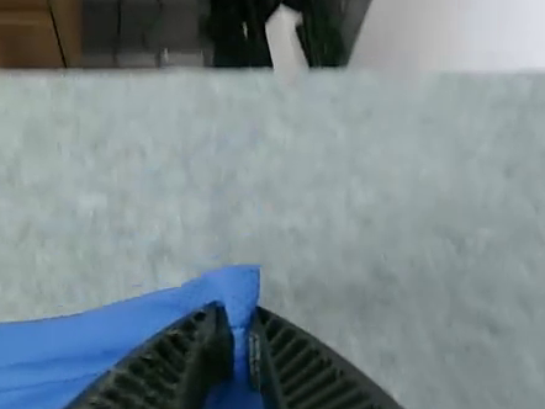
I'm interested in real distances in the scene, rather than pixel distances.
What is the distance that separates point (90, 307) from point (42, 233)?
0.057 metres

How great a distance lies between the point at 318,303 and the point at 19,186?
195 mm

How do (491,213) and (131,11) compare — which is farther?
(131,11)

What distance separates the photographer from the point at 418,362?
0.312 m

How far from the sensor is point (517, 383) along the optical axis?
313mm

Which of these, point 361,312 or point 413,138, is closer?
point 361,312

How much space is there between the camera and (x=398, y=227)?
1.157 ft

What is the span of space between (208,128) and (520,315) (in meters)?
0.228

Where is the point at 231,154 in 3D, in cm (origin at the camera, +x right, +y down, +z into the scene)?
(-2.7, -3.3, 36.7)

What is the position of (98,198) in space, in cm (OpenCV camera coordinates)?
(-10.7, -0.3, 34.4)

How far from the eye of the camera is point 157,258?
1.075ft

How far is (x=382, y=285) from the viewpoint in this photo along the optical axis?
0.333m

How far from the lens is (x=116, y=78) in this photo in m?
0.389

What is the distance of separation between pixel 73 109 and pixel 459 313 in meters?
0.277

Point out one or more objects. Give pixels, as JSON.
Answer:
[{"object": "blue shirt", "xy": [47, 389]}]

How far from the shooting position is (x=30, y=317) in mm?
306

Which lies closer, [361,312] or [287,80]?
[361,312]

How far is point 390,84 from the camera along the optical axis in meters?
0.407
